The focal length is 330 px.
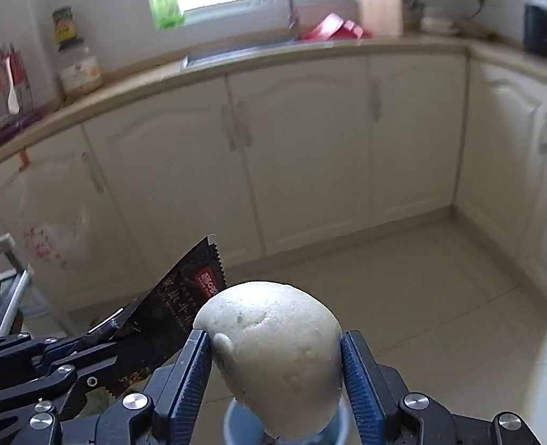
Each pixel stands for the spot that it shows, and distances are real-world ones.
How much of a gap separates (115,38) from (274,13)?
2.316 feet

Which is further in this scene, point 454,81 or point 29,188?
point 454,81

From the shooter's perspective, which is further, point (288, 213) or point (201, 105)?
point (288, 213)

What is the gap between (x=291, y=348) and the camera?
10.1 centimetres

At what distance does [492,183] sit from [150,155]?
1217 mm

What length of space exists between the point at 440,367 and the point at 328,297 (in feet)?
1.56

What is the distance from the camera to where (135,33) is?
1.19 metres

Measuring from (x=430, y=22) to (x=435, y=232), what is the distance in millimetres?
1020

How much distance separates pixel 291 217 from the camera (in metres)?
1.20

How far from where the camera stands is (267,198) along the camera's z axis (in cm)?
112.7

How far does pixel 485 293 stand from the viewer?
1.05 meters

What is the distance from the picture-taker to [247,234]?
1.20 metres

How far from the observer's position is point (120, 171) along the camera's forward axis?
0.94 meters

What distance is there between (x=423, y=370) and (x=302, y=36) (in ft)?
4.30

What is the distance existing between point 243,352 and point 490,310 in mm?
1213

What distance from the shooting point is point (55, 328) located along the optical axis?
0.72 m

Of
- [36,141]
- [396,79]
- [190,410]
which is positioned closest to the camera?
[190,410]

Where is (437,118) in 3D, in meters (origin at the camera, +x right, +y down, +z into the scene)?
(0.616, -0.406, 1.097)

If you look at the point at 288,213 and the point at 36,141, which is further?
the point at 288,213

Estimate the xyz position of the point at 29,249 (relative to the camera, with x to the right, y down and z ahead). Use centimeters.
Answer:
(-89.6, 7.6, 96.9)

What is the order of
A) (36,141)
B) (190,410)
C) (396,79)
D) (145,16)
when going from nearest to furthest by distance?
(190,410) → (36,141) → (396,79) → (145,16)

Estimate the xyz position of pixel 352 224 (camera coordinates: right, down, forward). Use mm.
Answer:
(315, 4, 1296)

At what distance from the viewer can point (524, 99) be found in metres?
0.78
